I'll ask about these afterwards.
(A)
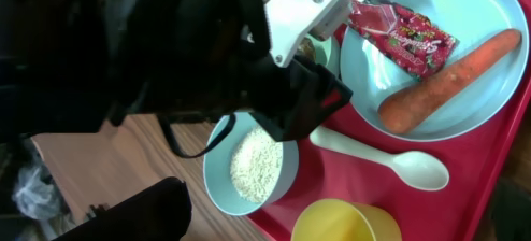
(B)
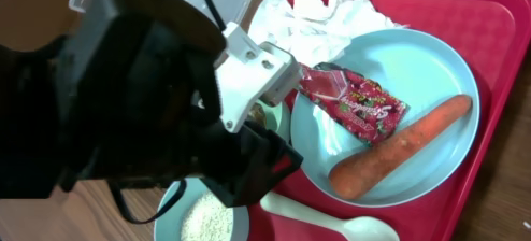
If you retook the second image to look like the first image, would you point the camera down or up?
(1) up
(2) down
2
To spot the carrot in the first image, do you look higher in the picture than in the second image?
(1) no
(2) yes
2
